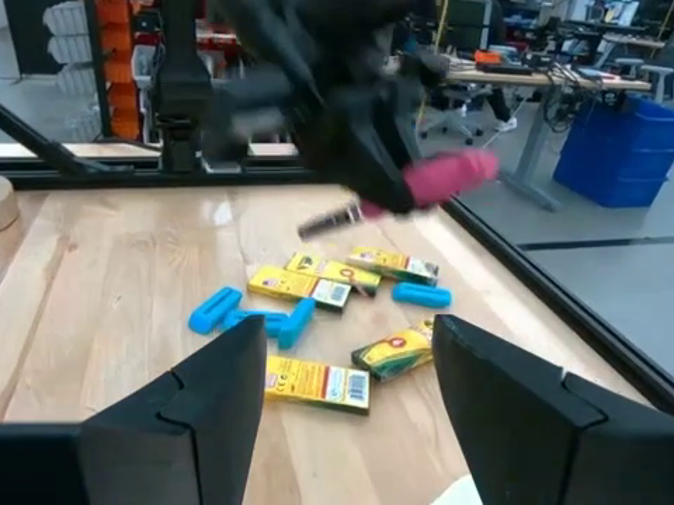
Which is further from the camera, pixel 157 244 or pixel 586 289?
pixel 586 289

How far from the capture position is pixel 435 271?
50.2 centimetres

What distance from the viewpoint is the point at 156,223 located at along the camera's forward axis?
535mm

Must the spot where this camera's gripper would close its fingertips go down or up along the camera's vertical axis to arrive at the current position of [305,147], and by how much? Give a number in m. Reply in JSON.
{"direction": "up", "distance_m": 0.078}

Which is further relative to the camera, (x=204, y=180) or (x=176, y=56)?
(x=204, y=180)

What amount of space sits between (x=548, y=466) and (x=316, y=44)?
24.7 centimetres

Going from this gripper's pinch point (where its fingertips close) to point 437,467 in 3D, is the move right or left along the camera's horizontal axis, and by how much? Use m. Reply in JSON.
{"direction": "right", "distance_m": 0.064}

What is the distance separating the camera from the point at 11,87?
3262 millimetres

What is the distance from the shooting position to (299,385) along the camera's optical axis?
0.34 m

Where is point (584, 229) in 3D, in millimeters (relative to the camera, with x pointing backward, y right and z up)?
(-2739, 1437, 135)

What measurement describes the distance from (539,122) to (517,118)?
1.25 m

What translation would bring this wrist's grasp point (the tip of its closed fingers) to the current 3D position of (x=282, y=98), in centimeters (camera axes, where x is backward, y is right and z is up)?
(-10.9, -2.9, 9.4)

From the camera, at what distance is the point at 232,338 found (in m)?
0.09

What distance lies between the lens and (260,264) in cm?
48.9

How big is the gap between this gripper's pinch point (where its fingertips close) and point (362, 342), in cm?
30.0

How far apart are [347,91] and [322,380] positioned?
20.9 cm

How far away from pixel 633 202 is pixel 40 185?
344.8 cm

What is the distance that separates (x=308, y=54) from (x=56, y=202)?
45.0cm

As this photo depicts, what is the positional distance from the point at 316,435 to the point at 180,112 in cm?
44.5

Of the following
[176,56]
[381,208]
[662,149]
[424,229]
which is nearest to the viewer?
[381,208]

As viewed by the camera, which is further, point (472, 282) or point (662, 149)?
point (662, 149)

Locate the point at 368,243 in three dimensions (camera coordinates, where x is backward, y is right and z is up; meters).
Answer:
(-0.558, 0.037, 0.011)

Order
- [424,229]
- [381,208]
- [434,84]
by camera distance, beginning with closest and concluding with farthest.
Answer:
[381,208]
[434,84]
[424,229]

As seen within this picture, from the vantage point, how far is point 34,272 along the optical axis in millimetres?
426

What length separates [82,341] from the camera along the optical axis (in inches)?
14.13

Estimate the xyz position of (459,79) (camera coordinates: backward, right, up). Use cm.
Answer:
(-232.0, 61.0, 86.9)

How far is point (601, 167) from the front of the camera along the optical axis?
9.888 feet
